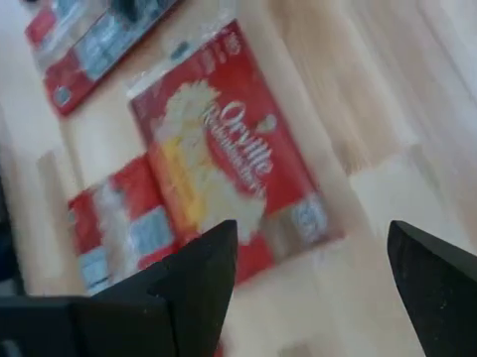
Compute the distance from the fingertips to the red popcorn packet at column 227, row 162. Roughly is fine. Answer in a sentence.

Measured at the fingertips, my distance to the red popcorn packet at column 227, row 162 is 105 mm.

